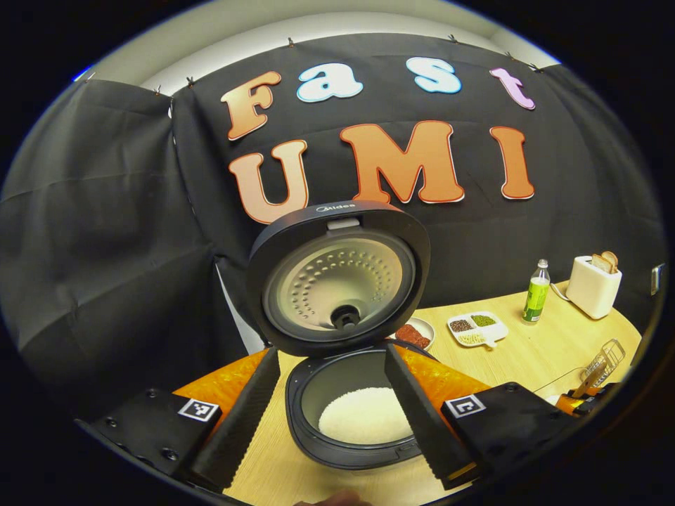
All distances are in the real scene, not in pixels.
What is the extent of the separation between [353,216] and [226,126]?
825 mm

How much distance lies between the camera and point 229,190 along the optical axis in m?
0.799

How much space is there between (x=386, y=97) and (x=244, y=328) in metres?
1.274

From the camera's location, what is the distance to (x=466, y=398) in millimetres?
64

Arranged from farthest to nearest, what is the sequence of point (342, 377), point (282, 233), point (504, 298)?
point (504, 298) → point (342, 377) → point (282, 233)

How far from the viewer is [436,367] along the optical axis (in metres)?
0.106

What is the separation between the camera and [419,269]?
0.910ft

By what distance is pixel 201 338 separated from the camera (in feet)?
2.363

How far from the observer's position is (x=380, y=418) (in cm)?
25.4

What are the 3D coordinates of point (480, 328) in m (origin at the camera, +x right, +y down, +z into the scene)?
(0.407, 0.238, 0.507)

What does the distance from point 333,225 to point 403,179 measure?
488mm

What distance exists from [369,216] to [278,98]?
2.432 feet

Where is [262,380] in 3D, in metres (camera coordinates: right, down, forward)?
(-0.041, 0.082, 0.103)

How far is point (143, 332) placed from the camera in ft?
1.490

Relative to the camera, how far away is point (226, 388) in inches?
3.26

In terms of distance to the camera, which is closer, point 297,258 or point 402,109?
point 297,258

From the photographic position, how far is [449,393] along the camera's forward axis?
7.7 cm

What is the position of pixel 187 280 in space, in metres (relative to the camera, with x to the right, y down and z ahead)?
(-0.573, 0.117, 0.716)

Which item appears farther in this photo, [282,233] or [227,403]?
[282,233]

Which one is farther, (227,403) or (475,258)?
(475,258)

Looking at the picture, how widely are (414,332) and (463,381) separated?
519 mm

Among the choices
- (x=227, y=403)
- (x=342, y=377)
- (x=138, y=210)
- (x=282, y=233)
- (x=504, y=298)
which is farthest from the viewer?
(x=504, y=298)

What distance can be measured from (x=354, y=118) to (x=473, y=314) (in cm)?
78.4
